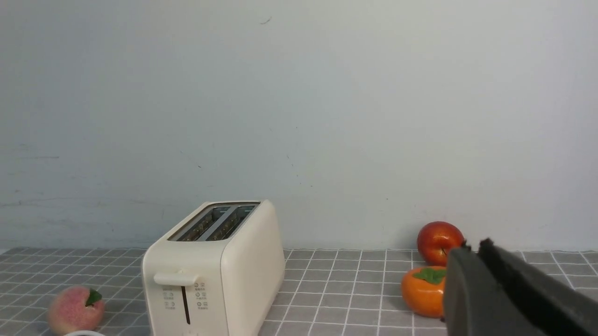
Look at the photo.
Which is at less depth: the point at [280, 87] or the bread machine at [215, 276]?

bread machine at [215, 276]

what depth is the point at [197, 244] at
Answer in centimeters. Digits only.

54

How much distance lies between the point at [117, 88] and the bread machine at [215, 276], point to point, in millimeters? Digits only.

563

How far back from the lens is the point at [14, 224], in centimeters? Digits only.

109

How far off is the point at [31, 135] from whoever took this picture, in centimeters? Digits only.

98

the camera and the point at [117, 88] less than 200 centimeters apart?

Yes

